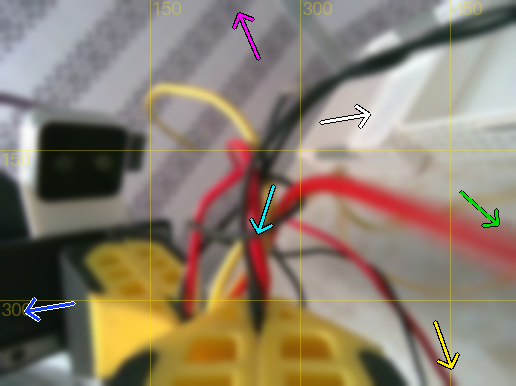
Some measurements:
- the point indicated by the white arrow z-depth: 62.6 cm
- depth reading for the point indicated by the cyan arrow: 7.3 cm
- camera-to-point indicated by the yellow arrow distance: 26.2 cm
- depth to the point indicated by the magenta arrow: 74.7 cm
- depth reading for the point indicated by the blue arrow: 14.7 cm
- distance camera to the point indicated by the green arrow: 30.6 cm
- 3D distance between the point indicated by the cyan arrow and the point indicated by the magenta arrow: 80.6 cm
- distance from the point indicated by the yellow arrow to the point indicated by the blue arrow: 30.6 cm
